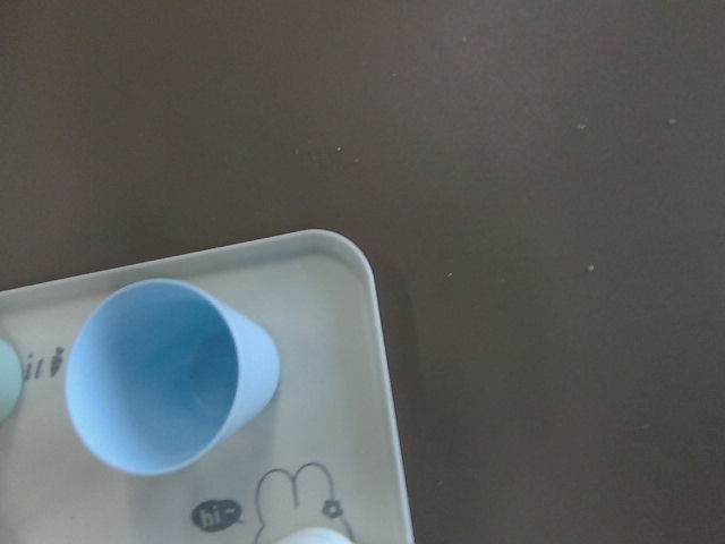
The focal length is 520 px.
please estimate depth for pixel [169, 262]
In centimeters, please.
30.3 cm
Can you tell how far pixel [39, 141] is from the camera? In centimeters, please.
34.0 cm
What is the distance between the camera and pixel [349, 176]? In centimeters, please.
30.3 cm
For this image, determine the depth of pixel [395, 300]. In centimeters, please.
28.6 cm
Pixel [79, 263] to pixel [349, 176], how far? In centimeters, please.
17.4 cm
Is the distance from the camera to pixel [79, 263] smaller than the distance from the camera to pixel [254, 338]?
No
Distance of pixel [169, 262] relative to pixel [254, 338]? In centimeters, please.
9.0 cm
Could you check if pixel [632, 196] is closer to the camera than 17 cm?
No
